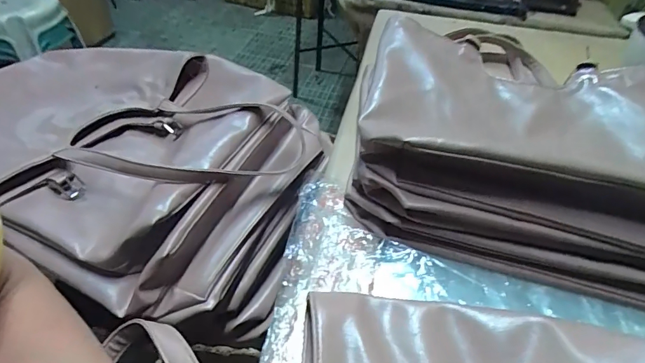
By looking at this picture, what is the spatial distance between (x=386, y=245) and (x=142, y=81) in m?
0.473

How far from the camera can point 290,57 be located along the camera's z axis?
251.9 cm

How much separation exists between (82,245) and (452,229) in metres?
0.391

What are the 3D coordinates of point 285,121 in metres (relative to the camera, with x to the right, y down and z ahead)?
(-0.050, -0.083, 0.582)

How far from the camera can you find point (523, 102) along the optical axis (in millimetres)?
513

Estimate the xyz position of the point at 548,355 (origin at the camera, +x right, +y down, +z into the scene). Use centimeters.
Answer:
(17.0, 13.1, 30.5)

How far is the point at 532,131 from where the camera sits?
1.581ft

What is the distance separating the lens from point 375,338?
0.331m

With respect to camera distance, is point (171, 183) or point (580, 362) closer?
point (580, 362)

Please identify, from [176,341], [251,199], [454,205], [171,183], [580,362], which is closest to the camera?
[580,362]

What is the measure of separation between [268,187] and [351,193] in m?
0.123

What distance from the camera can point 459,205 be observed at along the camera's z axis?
1.286ft

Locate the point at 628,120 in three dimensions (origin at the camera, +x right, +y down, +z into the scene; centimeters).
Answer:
(37.1, -7.4, 48.4)

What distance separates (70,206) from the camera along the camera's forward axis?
1.633 ft

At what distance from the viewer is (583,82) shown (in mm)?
527

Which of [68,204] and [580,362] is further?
[68,204]

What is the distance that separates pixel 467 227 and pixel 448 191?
0.040 meters

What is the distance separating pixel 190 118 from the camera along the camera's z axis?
2.011 ft

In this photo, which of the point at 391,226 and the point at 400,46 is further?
the point at 400,46

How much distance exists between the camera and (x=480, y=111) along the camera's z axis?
1.668ft

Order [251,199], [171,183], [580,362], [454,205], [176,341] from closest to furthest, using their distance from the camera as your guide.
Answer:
[580,362] → [176,341] → [454,205] → [171,183] → [251,199]

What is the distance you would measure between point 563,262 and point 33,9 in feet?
5.892

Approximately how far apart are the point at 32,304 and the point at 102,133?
37.8 cm
